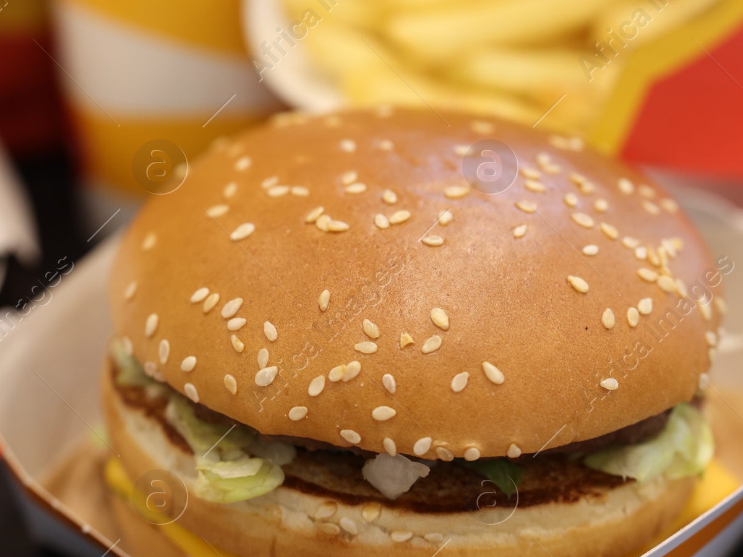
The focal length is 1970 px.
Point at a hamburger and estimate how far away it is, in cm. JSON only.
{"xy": [411, 351], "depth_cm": 29.7}
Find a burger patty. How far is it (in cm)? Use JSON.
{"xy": [439, 478], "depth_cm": 30.1}
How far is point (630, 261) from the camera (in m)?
0.314
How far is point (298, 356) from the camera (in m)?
0.298
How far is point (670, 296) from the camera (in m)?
0.313
